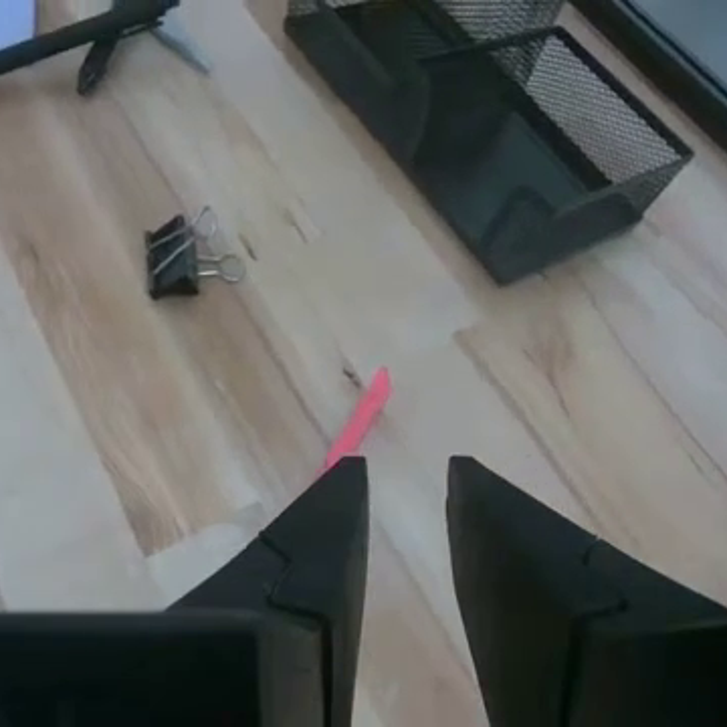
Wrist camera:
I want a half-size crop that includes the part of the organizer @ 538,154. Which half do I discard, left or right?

left

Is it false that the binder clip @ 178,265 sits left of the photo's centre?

no

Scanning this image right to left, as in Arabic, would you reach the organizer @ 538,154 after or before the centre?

before

